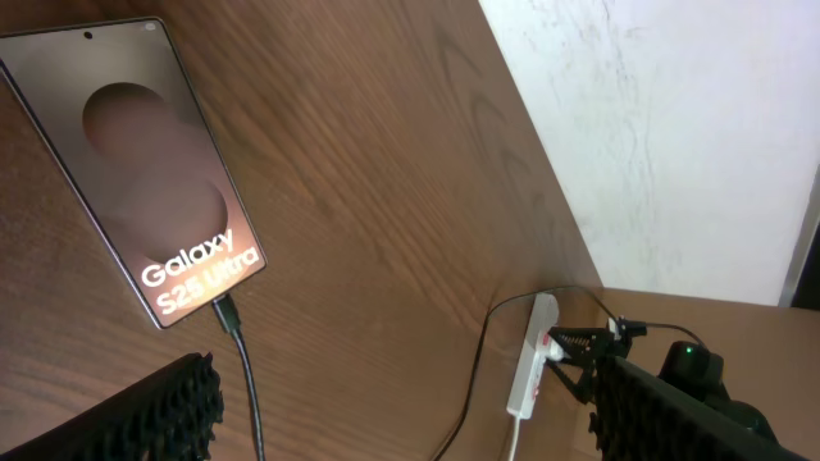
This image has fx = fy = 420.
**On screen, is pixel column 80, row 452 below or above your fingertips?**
Pixel column 80, row 452 appears below the fingertips in the picture.

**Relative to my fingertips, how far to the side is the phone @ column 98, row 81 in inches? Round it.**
Around 6 inches to the left.

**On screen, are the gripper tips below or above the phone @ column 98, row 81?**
The gripper tips appear below the phone @ column 98, row 81 in the image.

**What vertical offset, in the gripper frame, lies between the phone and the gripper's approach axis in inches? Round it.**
Moving 2 inches up aligns it.

